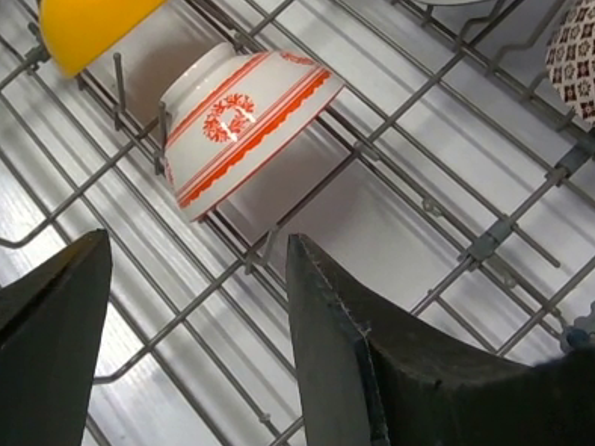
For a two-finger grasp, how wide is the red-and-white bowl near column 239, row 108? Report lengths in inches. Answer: 3.5 inches
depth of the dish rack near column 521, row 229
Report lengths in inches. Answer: 14.0 inches
